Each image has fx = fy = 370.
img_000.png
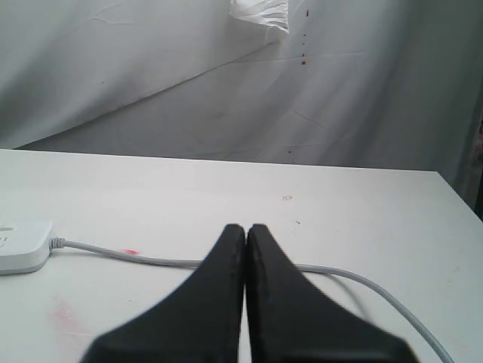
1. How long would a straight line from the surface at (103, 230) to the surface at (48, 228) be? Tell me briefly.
Around 7.1 centimetres, point to point.
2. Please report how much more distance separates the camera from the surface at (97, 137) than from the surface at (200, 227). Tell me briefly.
53.4 centimetres farther.
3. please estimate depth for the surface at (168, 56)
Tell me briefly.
About 96.3 centimetres from the camera.
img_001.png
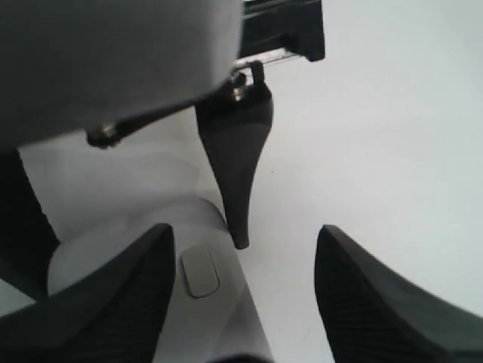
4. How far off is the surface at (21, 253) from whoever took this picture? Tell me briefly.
Maybe 13.6 centimetres.
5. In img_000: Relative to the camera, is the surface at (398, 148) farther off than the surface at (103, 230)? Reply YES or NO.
YES
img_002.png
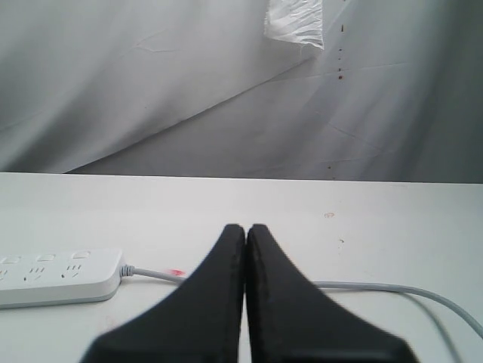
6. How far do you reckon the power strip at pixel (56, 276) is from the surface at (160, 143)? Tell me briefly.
About 66.4 centimetres.
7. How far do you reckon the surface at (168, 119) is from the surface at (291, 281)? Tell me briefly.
Roughly 99.0 centimetres in a straight line.
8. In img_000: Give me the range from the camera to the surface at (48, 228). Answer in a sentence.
I'd estimate 45.4 centimetres.
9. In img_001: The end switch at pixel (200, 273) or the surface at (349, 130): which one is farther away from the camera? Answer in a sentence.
The surface at (349, 130) is further away.
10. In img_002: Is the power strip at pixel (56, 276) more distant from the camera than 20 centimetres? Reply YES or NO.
YES
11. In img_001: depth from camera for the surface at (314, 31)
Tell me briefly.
Approximately 12.2 centimetres.
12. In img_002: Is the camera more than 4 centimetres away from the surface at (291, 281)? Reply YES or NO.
YES
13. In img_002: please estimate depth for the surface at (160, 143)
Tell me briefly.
Depth: 106.8 centimetres.
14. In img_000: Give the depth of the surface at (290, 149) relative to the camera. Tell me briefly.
About 108.4 centimetres.
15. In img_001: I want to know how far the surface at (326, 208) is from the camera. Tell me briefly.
19.3 centimetres.
